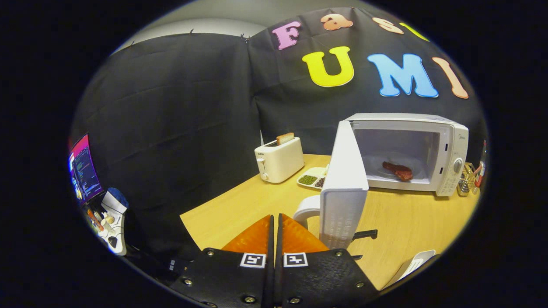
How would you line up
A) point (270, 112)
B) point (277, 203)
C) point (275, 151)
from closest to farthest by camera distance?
point (277, 203) < point (275, 151) < point (270, 112)

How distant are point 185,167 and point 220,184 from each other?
0.829 feet

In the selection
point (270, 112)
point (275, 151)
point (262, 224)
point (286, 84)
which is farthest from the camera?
point (270, 112)

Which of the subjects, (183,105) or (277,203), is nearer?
(277,203)

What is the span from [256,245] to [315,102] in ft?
2.79

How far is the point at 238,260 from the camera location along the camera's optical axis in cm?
5.7

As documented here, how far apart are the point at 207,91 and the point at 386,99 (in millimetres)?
995

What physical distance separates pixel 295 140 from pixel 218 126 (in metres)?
0.49

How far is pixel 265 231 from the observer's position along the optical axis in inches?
4.06

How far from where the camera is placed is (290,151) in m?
0.57

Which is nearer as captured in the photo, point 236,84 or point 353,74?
point 353,74

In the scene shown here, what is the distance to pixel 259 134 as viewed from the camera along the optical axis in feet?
3.36

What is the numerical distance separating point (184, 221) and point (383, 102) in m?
1.08

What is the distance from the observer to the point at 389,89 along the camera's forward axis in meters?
0.47

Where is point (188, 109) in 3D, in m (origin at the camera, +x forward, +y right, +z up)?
(0.661, -0.480, 0.290)

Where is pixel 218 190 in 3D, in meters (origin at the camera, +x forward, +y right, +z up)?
(0.828, -0.352, -0.258)

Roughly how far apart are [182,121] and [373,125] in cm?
84.0

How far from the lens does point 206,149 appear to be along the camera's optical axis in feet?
2.51

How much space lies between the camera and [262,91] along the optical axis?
94.2 cm

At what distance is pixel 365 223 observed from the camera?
0.843 feet

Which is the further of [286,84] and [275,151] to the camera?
[286,84]

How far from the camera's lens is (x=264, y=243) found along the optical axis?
0.276 feet

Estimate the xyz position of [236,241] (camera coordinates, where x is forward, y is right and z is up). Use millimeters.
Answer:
(85, -29, -74)
